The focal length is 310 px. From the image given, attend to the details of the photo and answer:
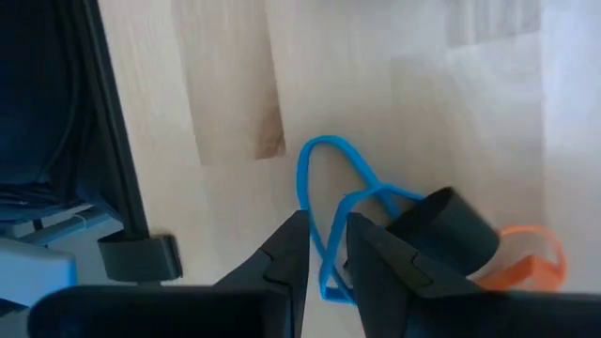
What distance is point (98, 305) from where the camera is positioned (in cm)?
3.5

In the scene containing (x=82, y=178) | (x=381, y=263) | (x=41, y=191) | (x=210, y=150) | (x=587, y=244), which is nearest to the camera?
(x=381, y=263)

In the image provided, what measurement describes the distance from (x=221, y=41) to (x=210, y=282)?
0.397 feet

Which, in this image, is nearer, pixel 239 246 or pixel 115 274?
pixel 239 246

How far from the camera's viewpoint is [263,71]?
5.16 inches

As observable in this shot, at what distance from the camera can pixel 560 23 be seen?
9.5 centimetres

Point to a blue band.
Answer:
(328, 188)

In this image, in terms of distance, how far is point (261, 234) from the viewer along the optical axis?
0.480ft

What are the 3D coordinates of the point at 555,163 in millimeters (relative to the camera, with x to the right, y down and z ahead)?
(85, -2, 101)

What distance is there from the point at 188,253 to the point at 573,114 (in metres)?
0.176

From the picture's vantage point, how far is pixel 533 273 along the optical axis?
10.6 cm

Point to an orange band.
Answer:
[531,263]

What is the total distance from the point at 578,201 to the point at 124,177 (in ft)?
0.674

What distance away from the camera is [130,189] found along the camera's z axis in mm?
171

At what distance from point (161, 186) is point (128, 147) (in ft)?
0.096

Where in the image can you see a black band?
(441, 225)

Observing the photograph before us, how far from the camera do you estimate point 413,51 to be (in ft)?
0.361

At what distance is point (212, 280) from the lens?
0.162m

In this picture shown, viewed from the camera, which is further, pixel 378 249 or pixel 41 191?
pixel 41 191

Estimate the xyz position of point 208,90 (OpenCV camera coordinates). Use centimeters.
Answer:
(-4.4, -3.7, 14.2)
